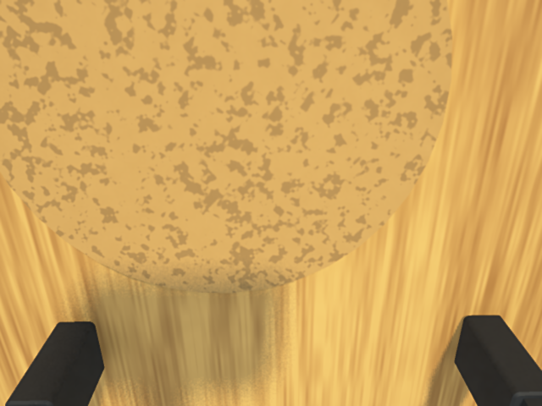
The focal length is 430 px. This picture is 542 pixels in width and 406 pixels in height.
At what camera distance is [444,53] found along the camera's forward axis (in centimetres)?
8.1

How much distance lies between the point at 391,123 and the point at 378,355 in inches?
2.63

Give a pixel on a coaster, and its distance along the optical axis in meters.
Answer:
(219, 128), 0.087 meters

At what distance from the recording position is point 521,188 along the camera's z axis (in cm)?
9.7

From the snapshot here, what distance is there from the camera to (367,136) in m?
0.09

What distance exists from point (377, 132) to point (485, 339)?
5.8 centimetres

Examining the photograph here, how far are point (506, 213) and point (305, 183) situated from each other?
48 mm

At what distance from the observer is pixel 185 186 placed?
0.09 meters

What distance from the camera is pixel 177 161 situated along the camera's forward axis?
9.0 cm

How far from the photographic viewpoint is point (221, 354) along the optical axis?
11.9 centimetres

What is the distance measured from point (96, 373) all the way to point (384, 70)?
0.329 ft

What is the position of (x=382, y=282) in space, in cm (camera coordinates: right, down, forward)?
(2.8, 2.0, 10.9)

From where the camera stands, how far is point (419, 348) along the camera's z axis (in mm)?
118

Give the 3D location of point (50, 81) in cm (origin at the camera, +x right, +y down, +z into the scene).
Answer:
(-4.2, -2.3, 8.3)

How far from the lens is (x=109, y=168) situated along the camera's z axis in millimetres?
91
